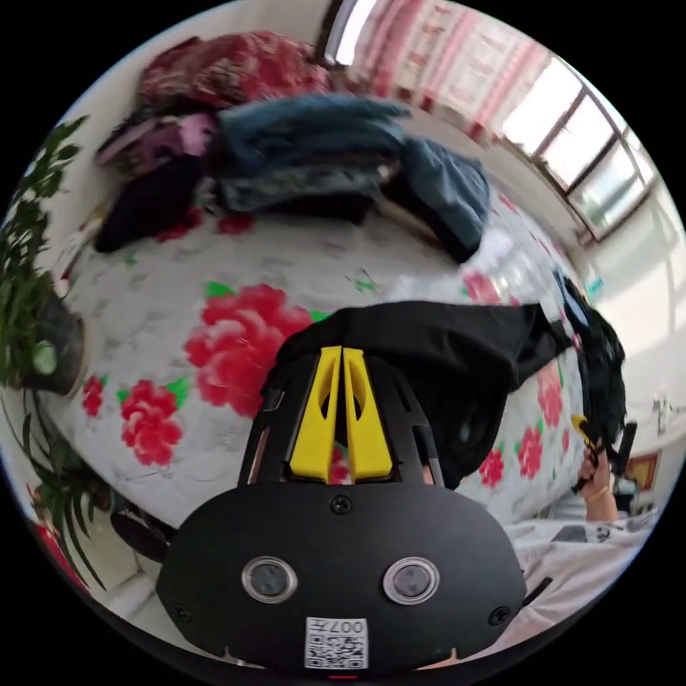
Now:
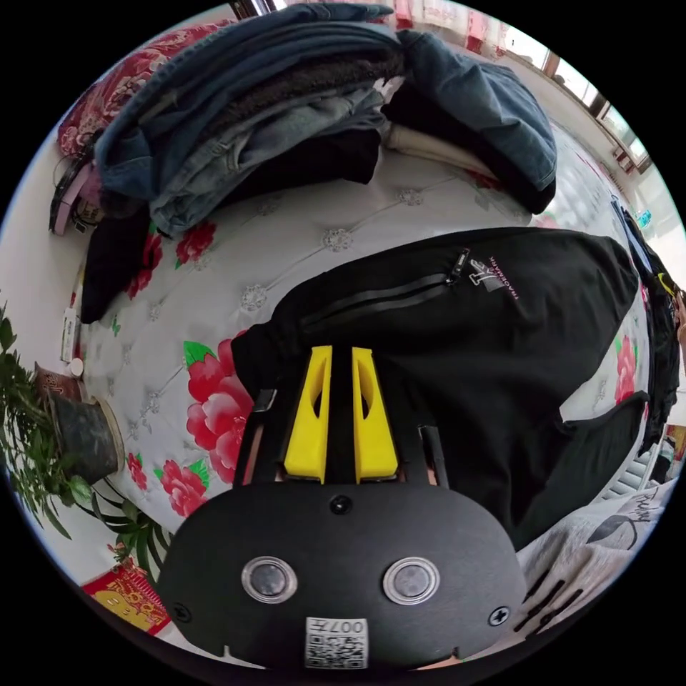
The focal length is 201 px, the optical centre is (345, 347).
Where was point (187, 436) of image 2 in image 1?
[179, 355]
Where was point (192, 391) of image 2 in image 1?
[203, 316]
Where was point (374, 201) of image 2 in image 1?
[359, 239]
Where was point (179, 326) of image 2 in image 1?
[207, 271]
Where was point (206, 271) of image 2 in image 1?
[242, 244]
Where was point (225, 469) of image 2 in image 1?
[208, 385]
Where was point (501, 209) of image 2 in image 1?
[439, 260]
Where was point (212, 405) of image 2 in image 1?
[219, 328]
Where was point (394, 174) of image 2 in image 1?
[375, 227]
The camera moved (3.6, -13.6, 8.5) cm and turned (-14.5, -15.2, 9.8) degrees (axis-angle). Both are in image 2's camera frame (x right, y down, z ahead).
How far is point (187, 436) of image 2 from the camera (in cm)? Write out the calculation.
Match in image 1: (179, 355)
Lens distortion: too large to triangulate
Estimated depth: about 19.7 cm
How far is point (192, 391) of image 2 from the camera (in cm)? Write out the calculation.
Match in image 1: (203, 316)
Lens distortion: too large to triangulate
Estimated depth: about 19.9 cm
